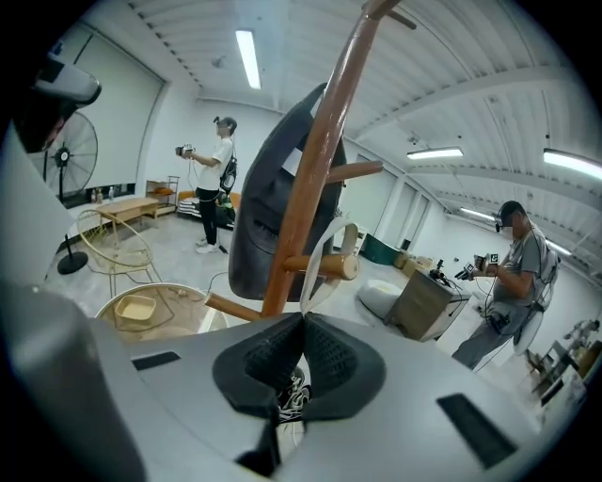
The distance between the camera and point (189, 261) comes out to 1.62 m.
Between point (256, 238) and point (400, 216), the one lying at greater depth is point (400, 216).
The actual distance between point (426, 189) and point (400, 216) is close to 1.44 m.
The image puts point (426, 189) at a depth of 4.07 m.
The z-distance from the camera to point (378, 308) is 1.74 m.
